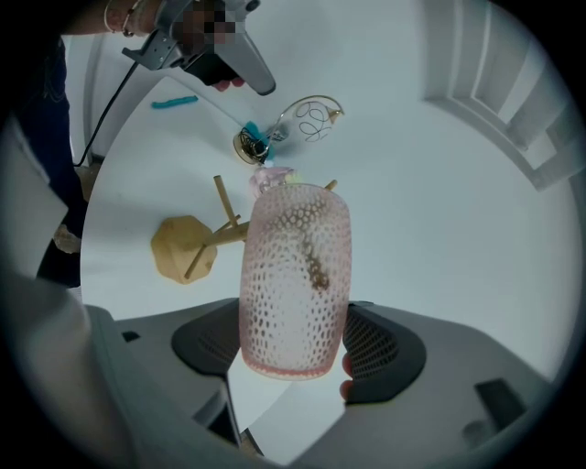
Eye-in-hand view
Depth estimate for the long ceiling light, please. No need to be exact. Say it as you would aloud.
No long ceiling light in view
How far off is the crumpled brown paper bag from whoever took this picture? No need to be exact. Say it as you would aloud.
No crumpled brown paper bag in this image
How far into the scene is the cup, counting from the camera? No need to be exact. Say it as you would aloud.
Sixty-eight millimetres
